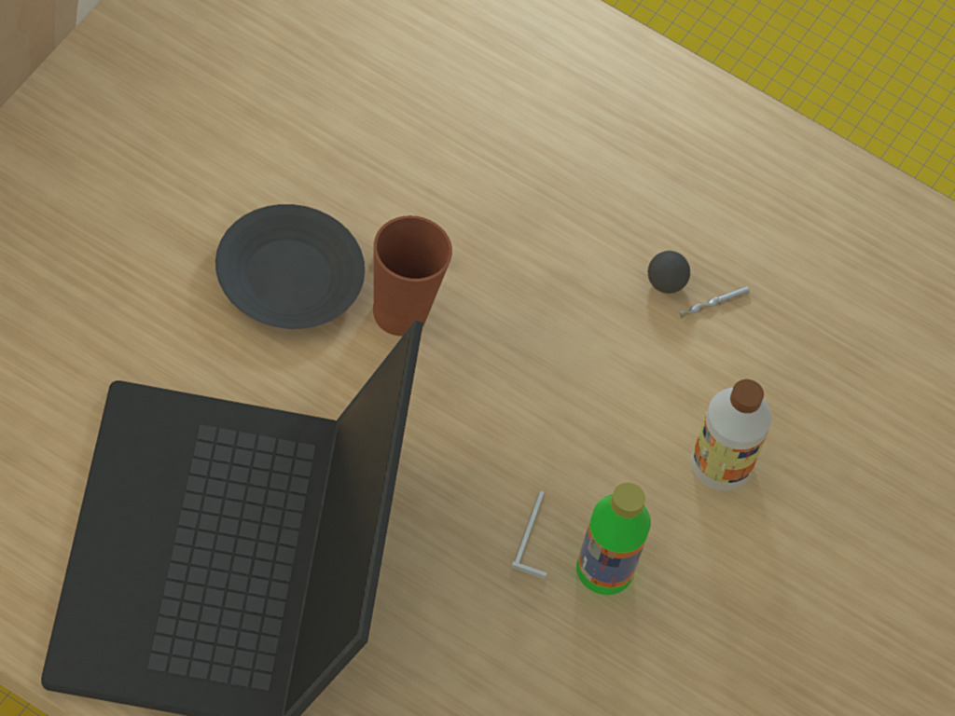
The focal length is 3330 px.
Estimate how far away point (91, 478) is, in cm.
310.4
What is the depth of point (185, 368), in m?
3.195
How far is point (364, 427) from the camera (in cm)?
305.9
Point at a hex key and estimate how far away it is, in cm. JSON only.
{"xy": [526, 540], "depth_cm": 313.5}
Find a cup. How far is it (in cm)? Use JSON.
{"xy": [408, 271], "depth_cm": 324.5}
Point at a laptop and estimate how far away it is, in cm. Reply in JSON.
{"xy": [228, 548], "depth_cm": 308.2}
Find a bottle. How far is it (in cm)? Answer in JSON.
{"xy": [731, 436], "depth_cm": 312.1}
